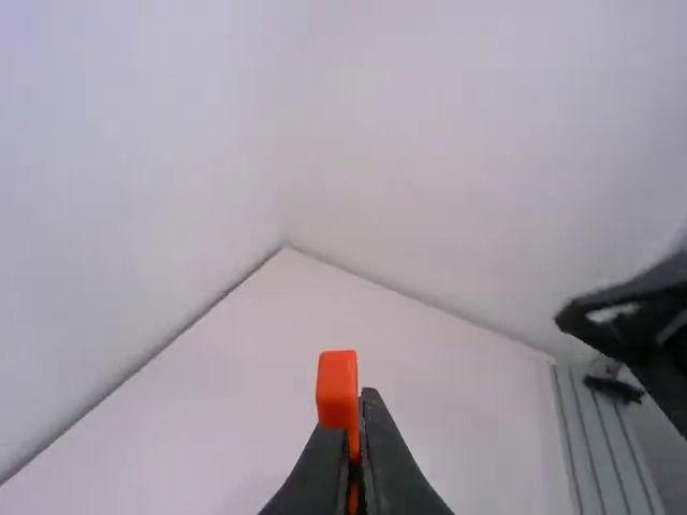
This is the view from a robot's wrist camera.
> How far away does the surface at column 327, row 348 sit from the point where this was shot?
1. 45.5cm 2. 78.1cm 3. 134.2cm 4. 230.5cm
2
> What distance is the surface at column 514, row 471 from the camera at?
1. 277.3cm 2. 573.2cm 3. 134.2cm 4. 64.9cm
4
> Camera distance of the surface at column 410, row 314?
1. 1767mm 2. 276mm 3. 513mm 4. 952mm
4
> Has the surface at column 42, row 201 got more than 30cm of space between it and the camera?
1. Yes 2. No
1
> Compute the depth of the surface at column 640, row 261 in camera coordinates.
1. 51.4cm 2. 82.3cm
2
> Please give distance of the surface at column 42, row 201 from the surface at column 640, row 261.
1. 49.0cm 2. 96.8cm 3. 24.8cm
2
